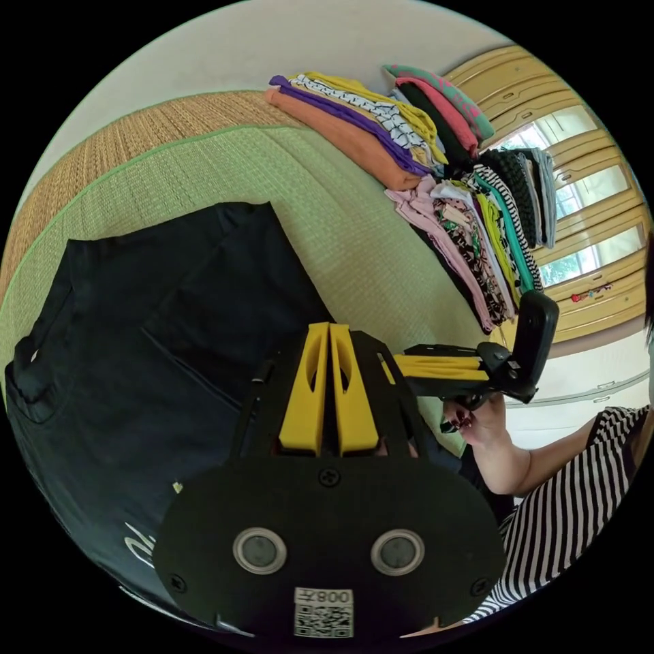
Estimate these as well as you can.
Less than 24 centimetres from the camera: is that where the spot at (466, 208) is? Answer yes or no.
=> no
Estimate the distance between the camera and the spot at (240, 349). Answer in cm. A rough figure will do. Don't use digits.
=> twenty-one centimetres
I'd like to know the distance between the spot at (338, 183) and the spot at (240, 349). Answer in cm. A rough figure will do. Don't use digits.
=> forty-three centimetres
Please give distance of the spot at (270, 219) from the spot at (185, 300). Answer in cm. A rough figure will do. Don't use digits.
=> seventeen centimetres
